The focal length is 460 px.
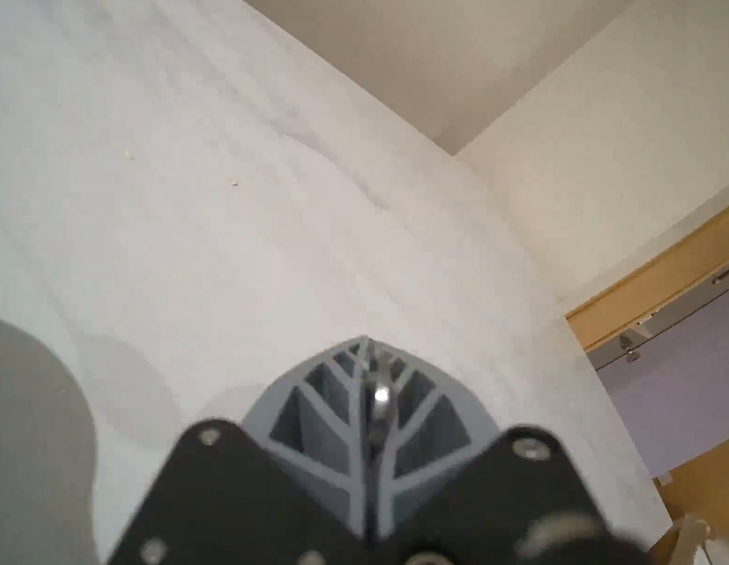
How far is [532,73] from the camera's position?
117.0 cm

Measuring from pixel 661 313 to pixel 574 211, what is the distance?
932 millimetres

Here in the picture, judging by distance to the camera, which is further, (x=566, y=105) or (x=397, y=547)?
(x=566, y=105)

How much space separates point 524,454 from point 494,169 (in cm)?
128.4

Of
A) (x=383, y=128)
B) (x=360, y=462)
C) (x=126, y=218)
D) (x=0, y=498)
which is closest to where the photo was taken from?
(x=360, y=462)

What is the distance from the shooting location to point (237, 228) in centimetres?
35.1

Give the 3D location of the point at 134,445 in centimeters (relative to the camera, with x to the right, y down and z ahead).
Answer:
(-10.8, 7.8, 20.9)

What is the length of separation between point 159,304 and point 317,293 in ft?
0.473

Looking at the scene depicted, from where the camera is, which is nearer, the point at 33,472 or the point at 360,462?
the point at 360,462

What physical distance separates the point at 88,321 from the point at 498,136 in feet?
4.151

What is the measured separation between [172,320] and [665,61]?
4.042 feet

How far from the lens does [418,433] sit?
0.087 meters

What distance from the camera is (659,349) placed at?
5.674 feet

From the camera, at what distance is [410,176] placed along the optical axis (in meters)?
0.746

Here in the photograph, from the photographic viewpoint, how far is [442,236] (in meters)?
0.690

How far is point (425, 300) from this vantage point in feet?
1.725

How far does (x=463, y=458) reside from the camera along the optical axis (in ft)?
0.254

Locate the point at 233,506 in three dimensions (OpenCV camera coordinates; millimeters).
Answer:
(-19, 33, 66)

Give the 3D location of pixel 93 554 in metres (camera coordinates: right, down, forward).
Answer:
(-0.109, 0.113, 0.171)

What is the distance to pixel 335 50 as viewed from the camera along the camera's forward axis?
964mm

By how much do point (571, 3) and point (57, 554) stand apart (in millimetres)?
1330

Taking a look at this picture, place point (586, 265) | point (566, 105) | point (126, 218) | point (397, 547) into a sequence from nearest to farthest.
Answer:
point (397, 547)
point (126, 218)
point (586, 265)
point (566, 105)

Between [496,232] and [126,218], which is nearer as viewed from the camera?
[126,218]
